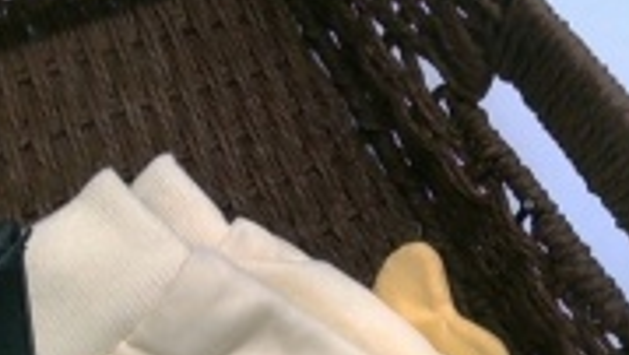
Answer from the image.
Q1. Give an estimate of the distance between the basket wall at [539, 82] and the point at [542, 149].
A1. Roughly 0.115m

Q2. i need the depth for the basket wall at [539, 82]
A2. Roughly 0.205m

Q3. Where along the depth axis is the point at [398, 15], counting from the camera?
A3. Roughly 0.256m

